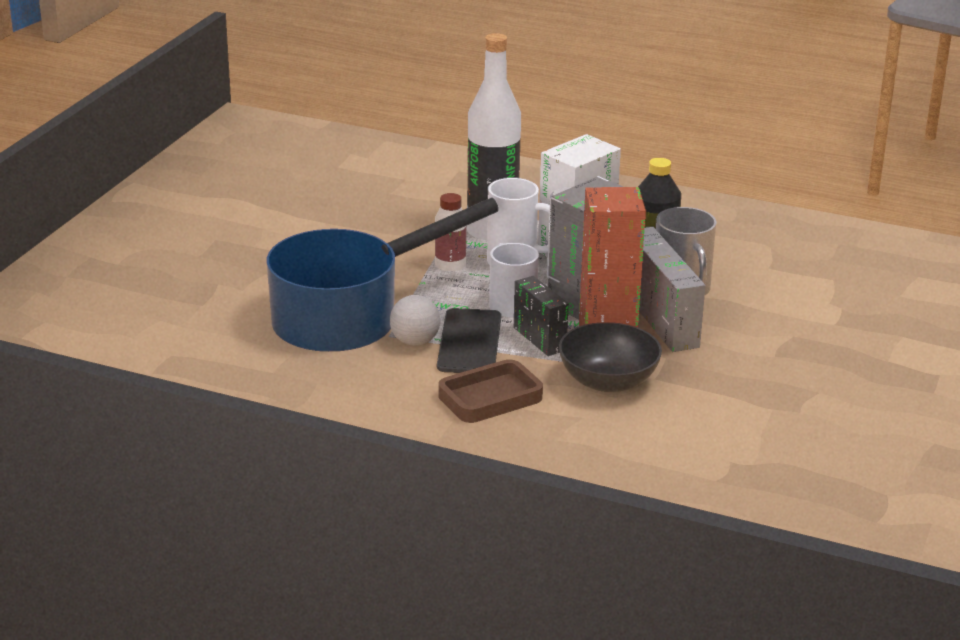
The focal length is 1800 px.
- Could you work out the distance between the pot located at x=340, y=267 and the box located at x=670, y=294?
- ~1.5 feet
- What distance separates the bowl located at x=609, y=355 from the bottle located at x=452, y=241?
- ~1.1 feet
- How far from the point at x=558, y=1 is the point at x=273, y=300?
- ~10.4 feet
